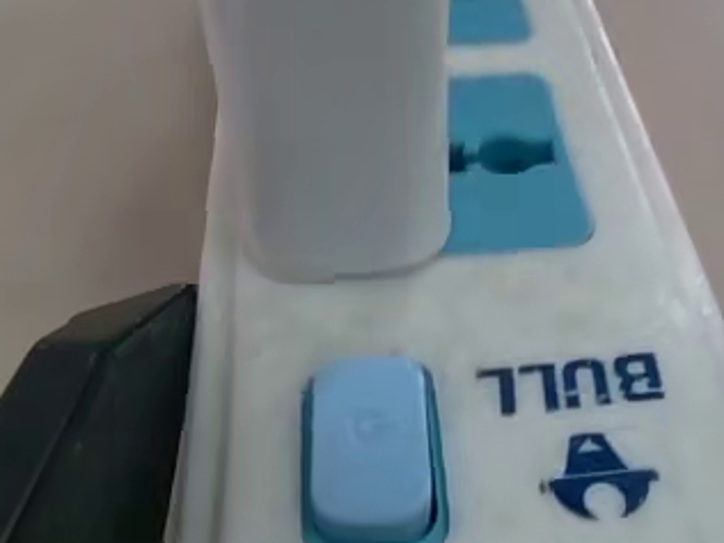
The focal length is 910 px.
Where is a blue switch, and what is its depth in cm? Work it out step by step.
Position in the image: (370, 436)
Opposite edges: (303, 457), (438, 457)
Size in the image = 438 - 303 = 135 px
Real size ~ 1.2 cm
Depth = focal length * real size / size in the image = 910 * 1.2 / 135 = 8.1 cm
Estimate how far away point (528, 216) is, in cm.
10.7
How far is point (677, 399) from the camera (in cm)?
9.0
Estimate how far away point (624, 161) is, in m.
0.11
